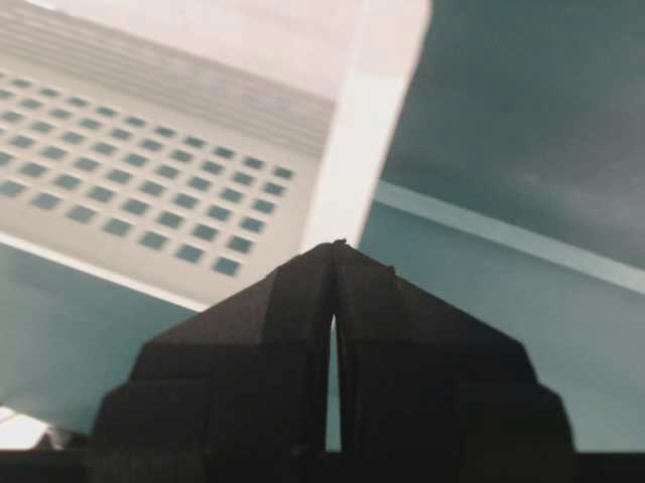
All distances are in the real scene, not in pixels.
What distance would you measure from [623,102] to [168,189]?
20.7 centimetres

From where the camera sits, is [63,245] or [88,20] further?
[88,20]

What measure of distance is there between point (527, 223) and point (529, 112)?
59 millimetres

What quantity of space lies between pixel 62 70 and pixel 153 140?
0.230 feet

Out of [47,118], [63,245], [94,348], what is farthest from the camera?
[94,348]

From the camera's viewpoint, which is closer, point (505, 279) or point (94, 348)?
point (505, 279)

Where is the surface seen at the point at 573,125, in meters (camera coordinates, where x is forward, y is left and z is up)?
(0.304, -0.118, 0.058)

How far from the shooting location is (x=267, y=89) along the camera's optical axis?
0.323 meters

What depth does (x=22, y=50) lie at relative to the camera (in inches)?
13.43

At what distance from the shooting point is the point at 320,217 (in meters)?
0.214

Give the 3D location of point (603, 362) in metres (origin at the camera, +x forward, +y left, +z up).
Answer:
(0.365, -0.159, -0.063)

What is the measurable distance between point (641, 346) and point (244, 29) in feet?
0.871

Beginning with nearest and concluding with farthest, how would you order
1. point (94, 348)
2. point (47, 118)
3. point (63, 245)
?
1. point (63, 245)
2. point (47, 118)
3. point (94, 348)

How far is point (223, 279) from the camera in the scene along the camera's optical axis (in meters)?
0.260

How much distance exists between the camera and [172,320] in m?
0.418

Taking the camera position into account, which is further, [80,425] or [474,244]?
[80,425]

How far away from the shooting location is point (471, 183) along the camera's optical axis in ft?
1.086

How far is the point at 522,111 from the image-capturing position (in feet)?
1.006

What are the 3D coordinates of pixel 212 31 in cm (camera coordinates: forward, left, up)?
(31.4, 5.1, 10.5)

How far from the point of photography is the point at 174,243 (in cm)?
26.9

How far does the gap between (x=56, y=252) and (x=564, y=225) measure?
23.8 cm

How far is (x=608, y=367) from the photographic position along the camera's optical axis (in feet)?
1.201

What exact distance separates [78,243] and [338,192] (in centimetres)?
11.4
